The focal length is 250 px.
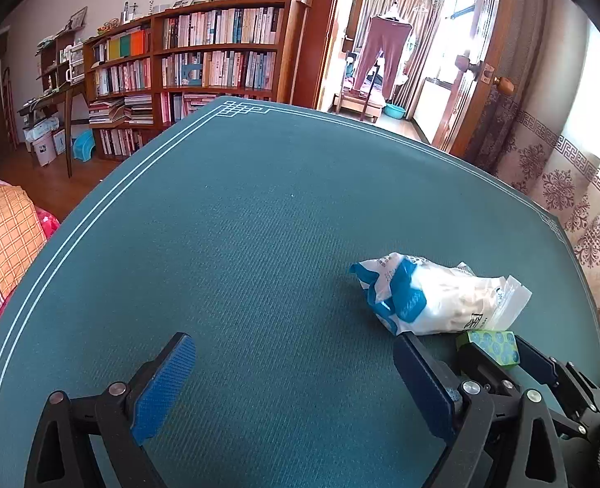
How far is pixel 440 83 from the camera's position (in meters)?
2.66

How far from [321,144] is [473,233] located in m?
0.21

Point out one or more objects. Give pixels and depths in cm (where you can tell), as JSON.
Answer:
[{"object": "bag", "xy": [430, 296], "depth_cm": 11.6}, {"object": "doorway", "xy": [385, 46]}, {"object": "green block", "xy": [494, 345], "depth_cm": 12.8}, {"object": "patterned curtain", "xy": [574, 203]}]

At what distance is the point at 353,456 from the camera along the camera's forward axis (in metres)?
0.10

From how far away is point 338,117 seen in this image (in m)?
0.38

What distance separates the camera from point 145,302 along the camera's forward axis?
137 millimetres

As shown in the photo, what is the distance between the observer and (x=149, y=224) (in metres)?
0.18

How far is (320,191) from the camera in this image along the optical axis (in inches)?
9.27

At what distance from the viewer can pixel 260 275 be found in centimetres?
16.6

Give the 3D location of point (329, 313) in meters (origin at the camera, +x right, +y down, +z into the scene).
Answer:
(0.019, 0.043, 0.154)

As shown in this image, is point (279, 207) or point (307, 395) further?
point (279, 207)

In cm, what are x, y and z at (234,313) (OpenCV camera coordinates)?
(-3.9, 4.1, 14.5)

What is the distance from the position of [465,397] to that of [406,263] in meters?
0.08

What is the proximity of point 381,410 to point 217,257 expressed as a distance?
0.14m

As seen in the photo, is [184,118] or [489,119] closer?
[184,118]

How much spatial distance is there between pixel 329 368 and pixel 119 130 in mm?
2084

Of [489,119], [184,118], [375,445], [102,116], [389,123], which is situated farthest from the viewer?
[389,123]

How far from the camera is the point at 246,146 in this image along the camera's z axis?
0.28m
